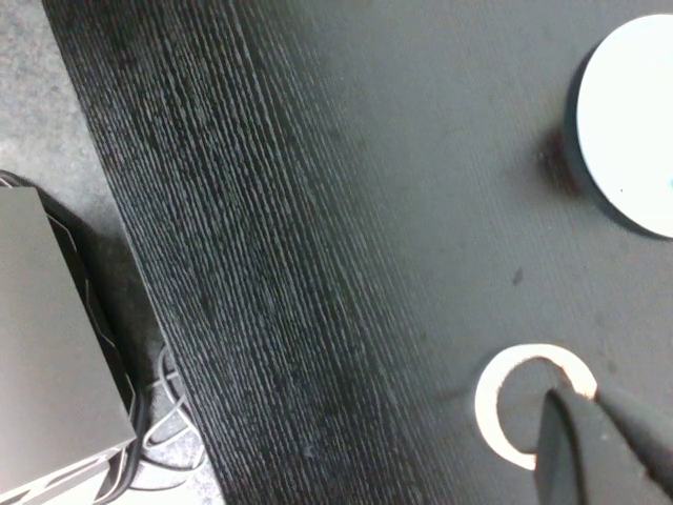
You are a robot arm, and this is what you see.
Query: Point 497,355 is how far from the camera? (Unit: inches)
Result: ~19.1 in.
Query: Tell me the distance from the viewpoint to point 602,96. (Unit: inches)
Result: ~20.5 in.
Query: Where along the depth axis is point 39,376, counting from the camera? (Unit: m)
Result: ~1.001 m.
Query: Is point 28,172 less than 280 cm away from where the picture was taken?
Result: Yes.
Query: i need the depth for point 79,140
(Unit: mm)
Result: ~1241 mm.
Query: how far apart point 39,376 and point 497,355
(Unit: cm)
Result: ~78.3 cm.
